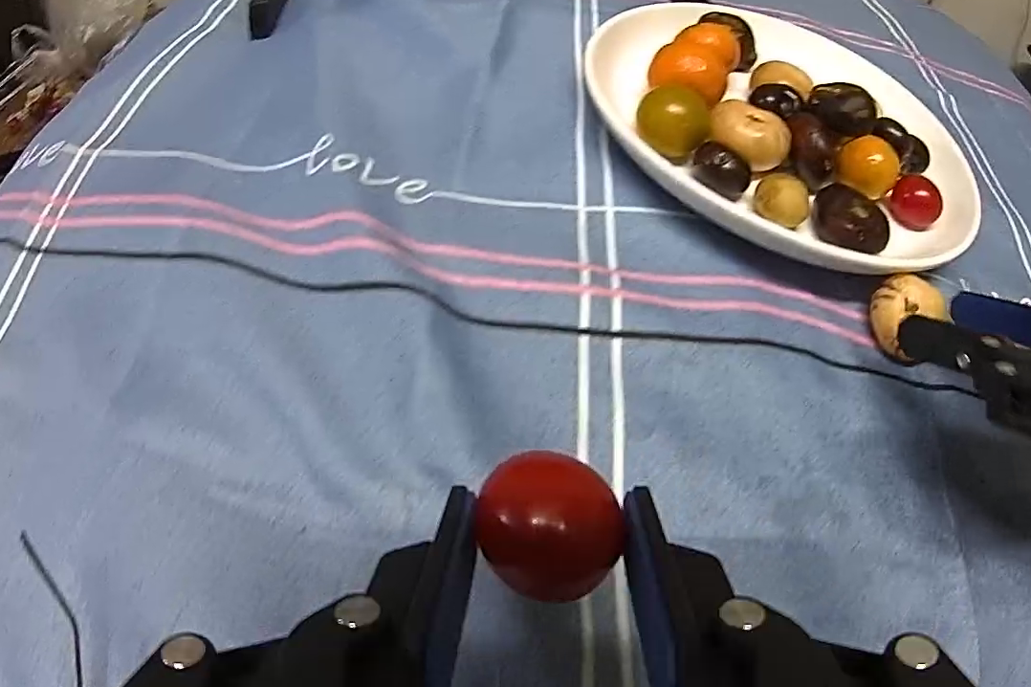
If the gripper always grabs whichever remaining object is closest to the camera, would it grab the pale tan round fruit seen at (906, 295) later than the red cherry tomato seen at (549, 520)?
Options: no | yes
yes
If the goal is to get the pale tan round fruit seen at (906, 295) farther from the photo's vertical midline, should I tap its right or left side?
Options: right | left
left
